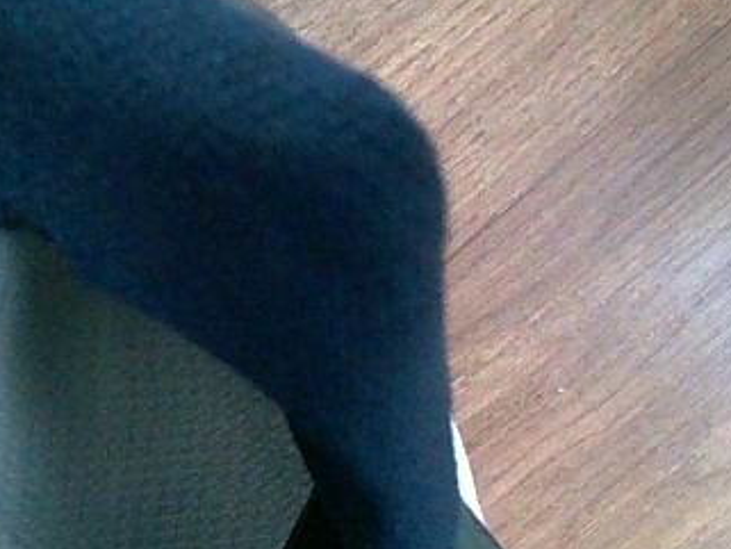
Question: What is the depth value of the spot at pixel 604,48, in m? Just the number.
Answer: 0.161

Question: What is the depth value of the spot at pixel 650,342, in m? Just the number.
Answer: 0.176

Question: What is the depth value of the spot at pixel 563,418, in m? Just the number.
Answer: 0.174

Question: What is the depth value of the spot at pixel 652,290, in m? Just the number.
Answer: 0.173

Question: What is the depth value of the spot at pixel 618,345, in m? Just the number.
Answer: 0.174

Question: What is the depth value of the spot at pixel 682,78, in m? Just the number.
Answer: 0.166

